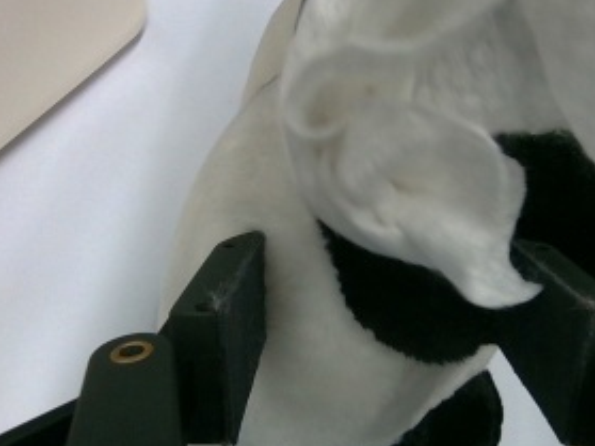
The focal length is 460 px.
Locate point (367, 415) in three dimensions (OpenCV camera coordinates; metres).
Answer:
(0.020, 0.053, 0.125)

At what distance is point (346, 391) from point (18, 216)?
0.733 ft

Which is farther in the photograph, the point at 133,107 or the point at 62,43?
the point at 133,107

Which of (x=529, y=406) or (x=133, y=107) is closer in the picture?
(x=529, y=406)

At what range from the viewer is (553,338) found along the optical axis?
3.02 inches

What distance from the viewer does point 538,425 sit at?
217 mm

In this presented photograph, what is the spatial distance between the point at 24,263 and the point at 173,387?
229 millimetres

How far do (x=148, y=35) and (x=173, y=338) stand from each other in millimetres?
317

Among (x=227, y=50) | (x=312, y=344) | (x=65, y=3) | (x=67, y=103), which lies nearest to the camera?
(x=312, y=344)

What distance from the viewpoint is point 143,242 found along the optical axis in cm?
26.2

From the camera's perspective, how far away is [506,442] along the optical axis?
0.213m

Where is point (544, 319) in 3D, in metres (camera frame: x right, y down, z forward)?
(0.044, 0.017, 0.079)

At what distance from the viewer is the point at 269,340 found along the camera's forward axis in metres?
0.113

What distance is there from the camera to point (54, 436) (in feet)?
0.215

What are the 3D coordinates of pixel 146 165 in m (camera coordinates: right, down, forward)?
(-0.090, -0.034, 0.287)

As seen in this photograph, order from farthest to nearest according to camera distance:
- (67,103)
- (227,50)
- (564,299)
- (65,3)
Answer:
(227,50)
(67,103)
(65,3)
(564,299)

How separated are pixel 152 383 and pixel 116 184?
0.237 meters

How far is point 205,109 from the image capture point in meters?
0.309

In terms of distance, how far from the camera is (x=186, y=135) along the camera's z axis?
11.74 inches

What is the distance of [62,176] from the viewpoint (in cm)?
28.1

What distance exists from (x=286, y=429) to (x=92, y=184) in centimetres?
20.7

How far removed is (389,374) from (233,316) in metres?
0.062

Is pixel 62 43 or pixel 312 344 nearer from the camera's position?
pixel 312 344
